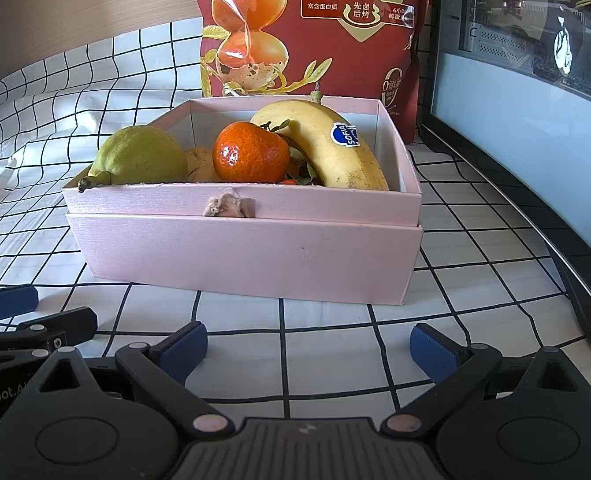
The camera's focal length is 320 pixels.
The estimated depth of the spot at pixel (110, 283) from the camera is 190 millimetres.
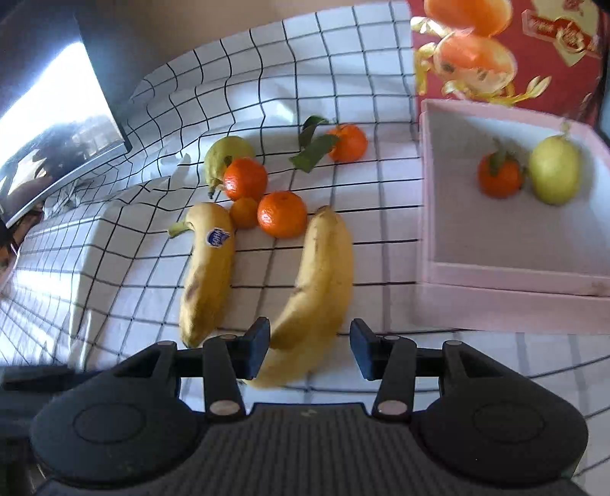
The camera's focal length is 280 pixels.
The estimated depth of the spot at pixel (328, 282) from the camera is 166 millimetres.
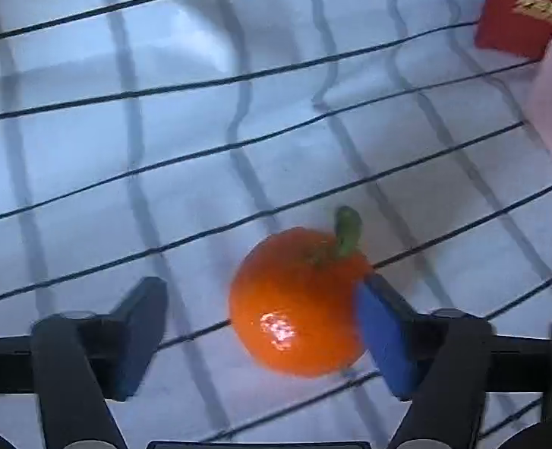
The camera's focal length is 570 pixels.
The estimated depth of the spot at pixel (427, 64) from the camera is 283 millimetres.
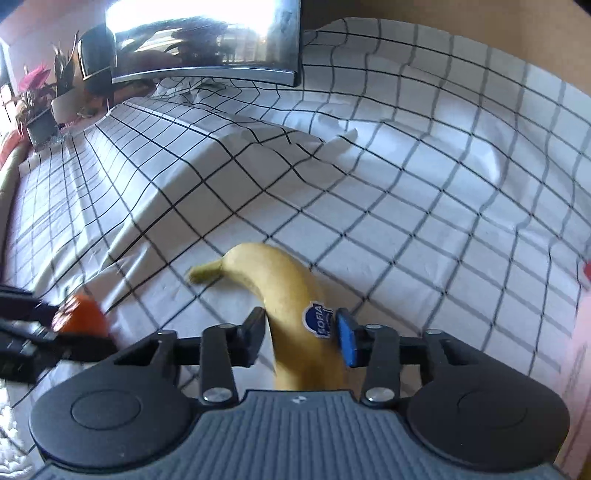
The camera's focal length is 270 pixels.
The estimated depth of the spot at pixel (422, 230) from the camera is 228 millimetres.
